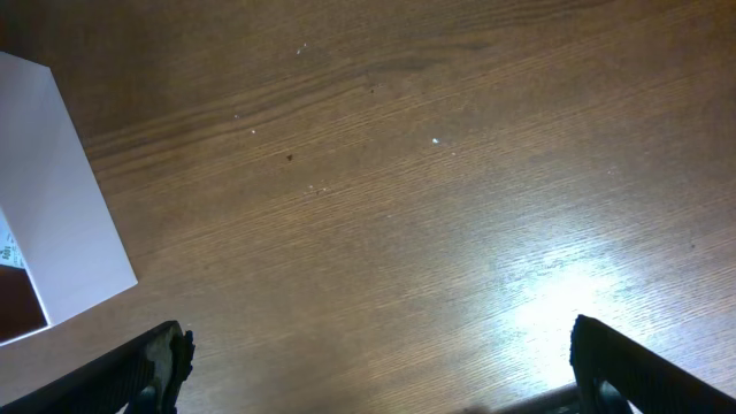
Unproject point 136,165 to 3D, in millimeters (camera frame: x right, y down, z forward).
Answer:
(-191, -34, 310)

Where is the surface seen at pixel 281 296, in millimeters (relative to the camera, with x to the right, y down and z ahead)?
(-72, 78, 323)

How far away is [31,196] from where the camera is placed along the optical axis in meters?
0.242

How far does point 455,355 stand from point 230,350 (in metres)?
0.200

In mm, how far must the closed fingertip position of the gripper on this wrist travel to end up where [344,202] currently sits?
226

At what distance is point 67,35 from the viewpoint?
0.299 metres

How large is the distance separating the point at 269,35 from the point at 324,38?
4.5 cm

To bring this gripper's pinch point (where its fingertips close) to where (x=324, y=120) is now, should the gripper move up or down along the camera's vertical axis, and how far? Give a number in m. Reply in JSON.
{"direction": "up", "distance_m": 0.106}

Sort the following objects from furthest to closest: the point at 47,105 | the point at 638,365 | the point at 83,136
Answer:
the point at 83,136, the point at 47,105, the point at 638,365

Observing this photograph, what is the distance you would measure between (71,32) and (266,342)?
30.1 cm

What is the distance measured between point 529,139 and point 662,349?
0.754ft

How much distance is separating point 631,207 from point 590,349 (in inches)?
11.88

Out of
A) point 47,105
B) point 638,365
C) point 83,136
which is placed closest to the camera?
point 638,365

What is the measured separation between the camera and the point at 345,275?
1.060 ft

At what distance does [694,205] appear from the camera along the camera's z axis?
325 mm

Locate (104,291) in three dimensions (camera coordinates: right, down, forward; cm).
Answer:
(-19.7, 6.5, 27.9)

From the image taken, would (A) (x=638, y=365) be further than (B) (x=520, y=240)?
No

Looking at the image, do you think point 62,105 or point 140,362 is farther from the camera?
point 62,105

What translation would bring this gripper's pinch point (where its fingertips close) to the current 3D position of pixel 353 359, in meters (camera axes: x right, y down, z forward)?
(-0.010, 0.101, 0.236)

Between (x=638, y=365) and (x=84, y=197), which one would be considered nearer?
(x=638, y=365)

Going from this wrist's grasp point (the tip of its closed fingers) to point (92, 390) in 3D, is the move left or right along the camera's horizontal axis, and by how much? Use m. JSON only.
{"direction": "left", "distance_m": 0.048}

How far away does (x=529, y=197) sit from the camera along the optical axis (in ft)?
1.051

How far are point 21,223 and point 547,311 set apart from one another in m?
0.399

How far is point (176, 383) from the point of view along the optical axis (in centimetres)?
9.1

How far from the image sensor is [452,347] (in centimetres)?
33.2

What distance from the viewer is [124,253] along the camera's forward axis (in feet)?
1.035

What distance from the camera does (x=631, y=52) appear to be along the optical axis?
0.310 m
